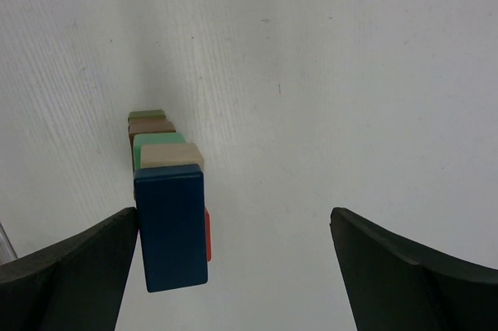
If the blue block at pixel column 169, row 191 were dragged vertically to the bottom of the photo, would the bottom-left quarter contain it? -> Yes.
If you cut the photo in half but wanted to keep the green block at pixel column 143, row 139, which half would you keep, left or right? -> Left.
